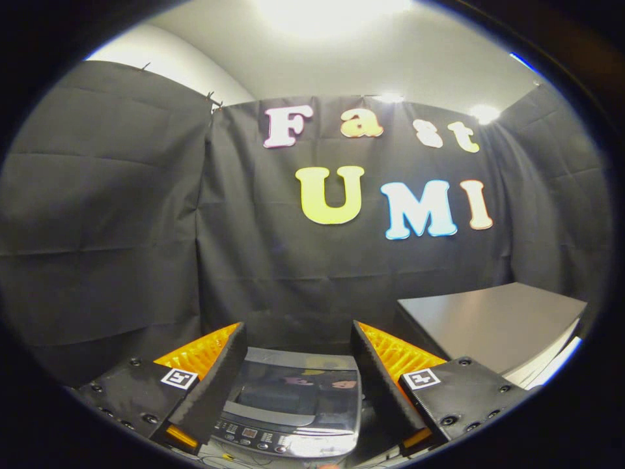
deeper object, the surface at (180, 180) vs the surface at (267, 114): surface at (267, 114)
distance between the surface at (200, 158) and the surface at (180, 180) (cm): 19.3
viewer distance to the surface at (200, 158) (cm): 92.2
lens-to-surface at (206, 249) distance (cm): 85.9
